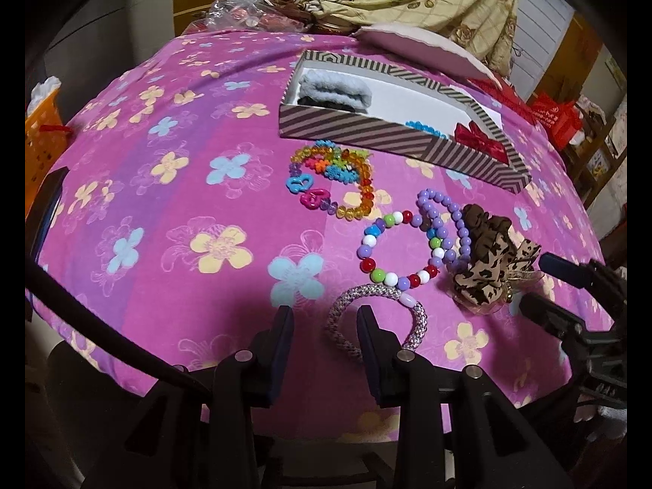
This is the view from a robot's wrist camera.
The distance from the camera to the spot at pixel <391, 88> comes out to 30.3 cm.
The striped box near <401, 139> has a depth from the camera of 19.6 cm.
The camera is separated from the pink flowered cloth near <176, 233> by 14.2 cm.
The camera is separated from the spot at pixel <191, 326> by 11.8 cm.
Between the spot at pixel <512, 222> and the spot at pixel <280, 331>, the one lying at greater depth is the spot at pixel <512, 222>.
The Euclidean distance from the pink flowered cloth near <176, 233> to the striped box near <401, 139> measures 21.1 cm.
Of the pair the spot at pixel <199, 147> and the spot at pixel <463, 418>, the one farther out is the spot at pixel <199, 147>.
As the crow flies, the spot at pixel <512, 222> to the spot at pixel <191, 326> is 33.1 cm.
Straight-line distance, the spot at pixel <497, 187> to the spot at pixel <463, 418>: 29.5 cm.
